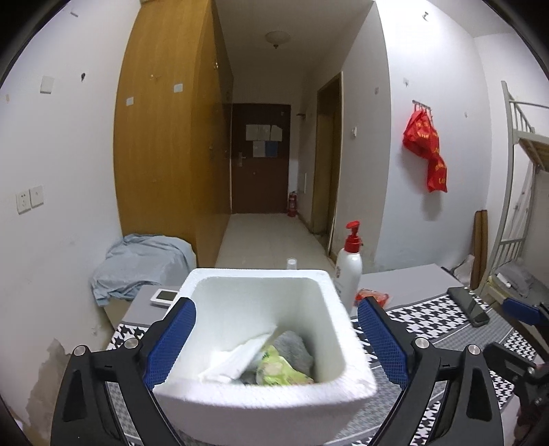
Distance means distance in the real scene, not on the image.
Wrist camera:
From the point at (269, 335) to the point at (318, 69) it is 10 ft.
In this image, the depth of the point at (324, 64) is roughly 6 ft.
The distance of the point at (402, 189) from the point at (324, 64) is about 7 ft.
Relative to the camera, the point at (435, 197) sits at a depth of 4 ft.
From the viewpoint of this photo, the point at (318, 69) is 7 ft away.
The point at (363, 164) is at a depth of 5 ft.
